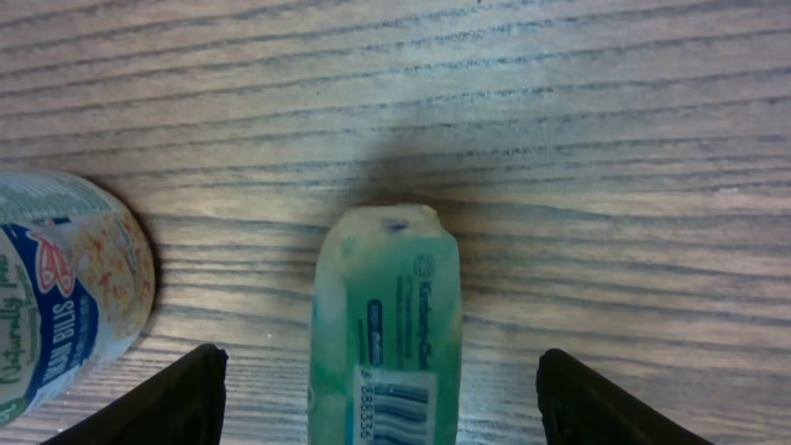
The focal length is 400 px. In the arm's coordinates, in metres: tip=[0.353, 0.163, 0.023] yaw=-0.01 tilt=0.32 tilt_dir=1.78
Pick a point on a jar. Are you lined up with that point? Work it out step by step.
Jar: at (76, 251)
Spot straight below the gripper: (391, 367)
Offset right in the image: about -0.079 m
Offset up in the image: about 0.026 m
Image right, in the arm's axes = (cos(yaw), sin(yaw)) = (cos(-0.01), sin(-0.01)) = (1.000, -0.010)
Image up, in the arm's axes = (-sin(yaw), cos(yaw)) = (0.010, 1.000)
Move = offset right * image right + offset up * image up = -0.079 * (1.000, -0.010) + 0.026 * (0.010, 1.000) = (-0.079, 0.027) m
Goal = tip + move = (0.353, 0.163) + (-0.079, 0.027) = (0.274, 0.190) m
Length of the move = sqrt((-0.079)^2 + 0.027^2) = 0.083 m
Lined up (within 0.02 m)? 0.083 >= 0.02, so no
